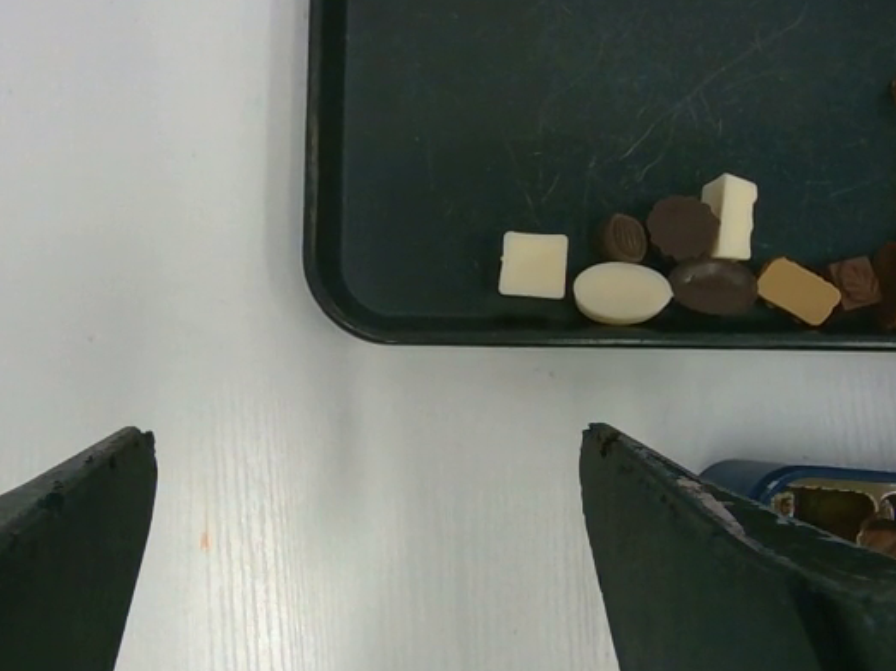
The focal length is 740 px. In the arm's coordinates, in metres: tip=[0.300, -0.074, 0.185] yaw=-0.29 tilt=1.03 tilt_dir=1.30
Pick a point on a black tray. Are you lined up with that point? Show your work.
Black tray: at (459, 71)
Where the gripper would land if lowered vertically: (382, 448)
Gap right in the image: about 0.037 m
Gap up in the image: about 0.172 m
Image right, in the arm's axes = (cos(yaw), sin(yaw)) = (cos(-0.29), sin(-0.29)) = (0.958, -0.286)
Image up, in the arm's axes = (-sin(yaw), cos(yaw)) = (0.286, 0.958)
Move = gap right * image right + gap up * image up = 0.037 * (0.958, -0.286) + 0.172 * (0.286, 0.958) = (0.085, 0.154) m
Target = tip + move = (0.300, -0.074) + (0.085, 0.154) = (0.385, 0.080) m
Length of the move = sqrt(0.085^2 + 0.154^2) = 0.176 m
Lined up (within 0.02 m)? 0.176 >= 0.02, so no
